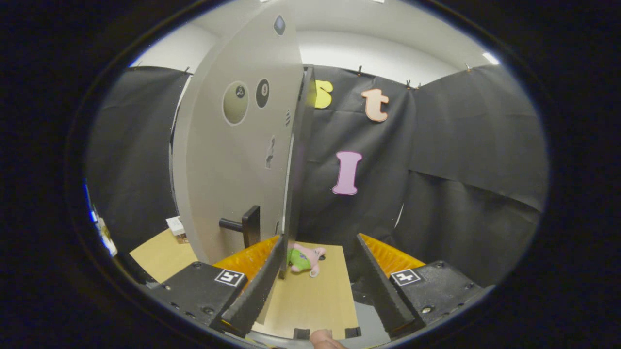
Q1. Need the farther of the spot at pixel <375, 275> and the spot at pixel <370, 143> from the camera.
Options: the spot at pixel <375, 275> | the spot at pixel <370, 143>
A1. the spot at pixel <370, 143>

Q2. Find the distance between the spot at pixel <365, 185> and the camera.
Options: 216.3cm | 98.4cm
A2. 98.4cm

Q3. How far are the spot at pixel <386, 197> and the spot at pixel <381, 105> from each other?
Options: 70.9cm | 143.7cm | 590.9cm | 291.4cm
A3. 70.9cm

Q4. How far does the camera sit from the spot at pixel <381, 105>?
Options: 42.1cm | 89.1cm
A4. 89.1cm

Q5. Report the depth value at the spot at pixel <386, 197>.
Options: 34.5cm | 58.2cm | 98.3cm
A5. 98.3cm

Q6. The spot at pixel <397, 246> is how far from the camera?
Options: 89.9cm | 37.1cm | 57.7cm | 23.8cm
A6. 89.9cm

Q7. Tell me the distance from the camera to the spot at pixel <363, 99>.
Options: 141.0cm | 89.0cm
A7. 89.0cm

